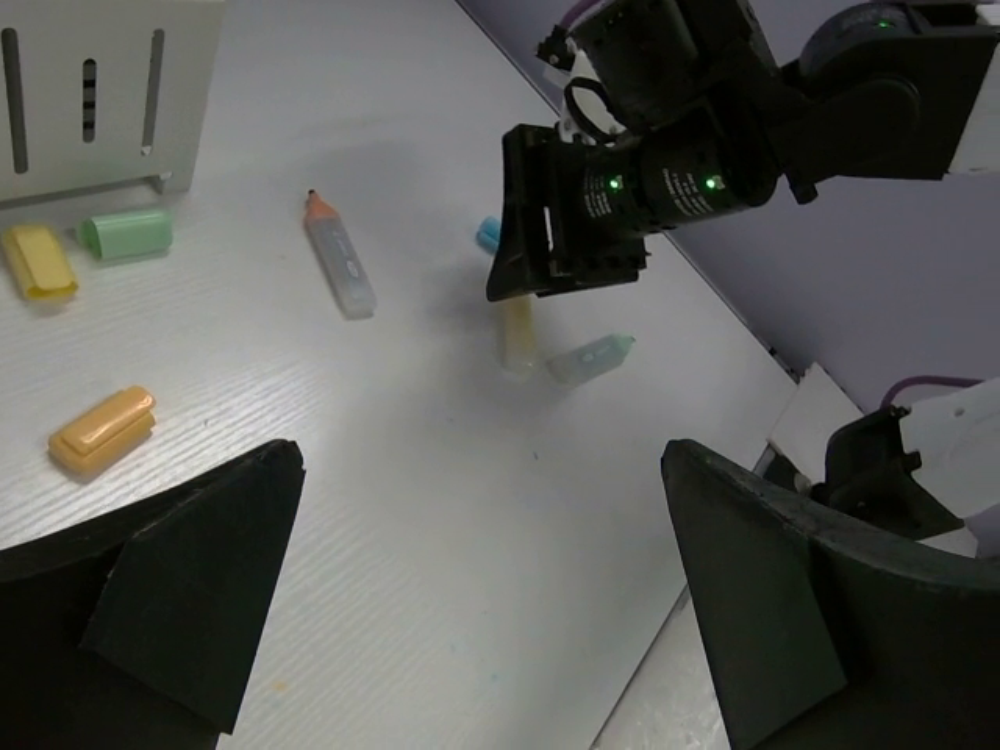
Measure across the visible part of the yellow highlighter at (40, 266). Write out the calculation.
Real size ≈ 4.2 cm
Edge pixels: (21, 225), (55, 299)
Size in pixels = sqrt((55 - 21)^2 + (299 - 225)^2) = 81 px
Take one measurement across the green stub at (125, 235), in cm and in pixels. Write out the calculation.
Real size ≈ 2.4 cm
Edge pixels: (122, 212), (129, 257)
Size in pixels = sqrt((129 - 122)^2 + (257 - 212)^2) = 46 px
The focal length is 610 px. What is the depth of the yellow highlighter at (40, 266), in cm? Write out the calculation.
Distance = focal length * real size / size in pixels = 610 * 4.2 / 81 = 31.6 cm
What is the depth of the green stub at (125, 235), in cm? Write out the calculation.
Distance = focal length * real size / size in pixels = 610 * 2.4 / 46 = 31.8 cm
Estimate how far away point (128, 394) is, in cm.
29.3
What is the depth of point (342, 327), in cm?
39.8
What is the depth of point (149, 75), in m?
0.302
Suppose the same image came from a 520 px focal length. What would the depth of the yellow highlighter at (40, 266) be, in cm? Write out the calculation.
Distance = focal length * real size / size in pixels = 520 * 4.2 / 81 = 27.0 cm
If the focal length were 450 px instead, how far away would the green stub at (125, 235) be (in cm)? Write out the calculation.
Distance = focal length * real size / size in pixels = 450 * 2.4 / 46 = 23.5 cm
